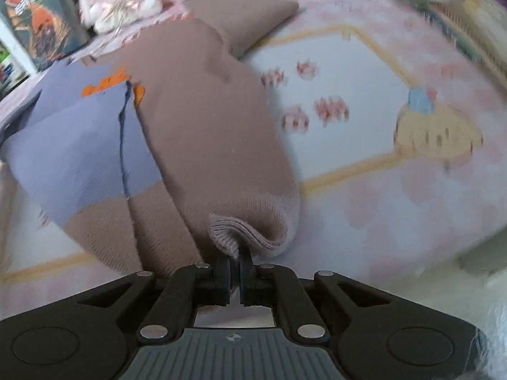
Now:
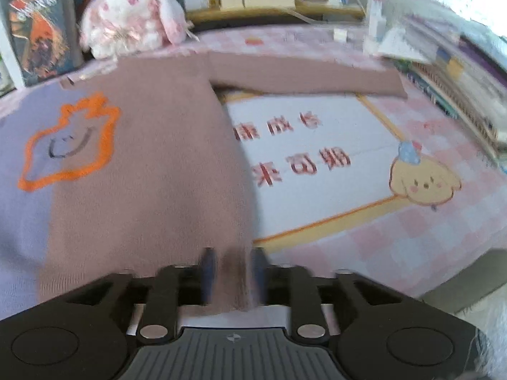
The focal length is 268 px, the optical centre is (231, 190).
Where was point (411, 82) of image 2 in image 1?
[428, 23]
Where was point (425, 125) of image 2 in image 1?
[442, 69]
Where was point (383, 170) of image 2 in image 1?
[389, 120]
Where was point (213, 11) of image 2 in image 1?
out of view
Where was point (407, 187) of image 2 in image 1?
[415, 139]
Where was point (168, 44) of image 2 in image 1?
[169, 6]
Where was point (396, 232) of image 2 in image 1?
[399, 193]
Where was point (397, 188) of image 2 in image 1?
[404, 140]
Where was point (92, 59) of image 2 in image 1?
[96, 35]
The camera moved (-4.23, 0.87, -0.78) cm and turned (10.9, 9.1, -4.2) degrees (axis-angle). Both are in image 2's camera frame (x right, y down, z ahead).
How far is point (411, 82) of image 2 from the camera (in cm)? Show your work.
In image 1: (428, 23)
Lens distortion: too large to triangulate
Estimated depth: about 35.2 cm
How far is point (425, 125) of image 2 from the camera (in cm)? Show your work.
In image 1: (442, 69)
Lens distortion: too large to triangulate
Estimated depth: about 27.6 cm
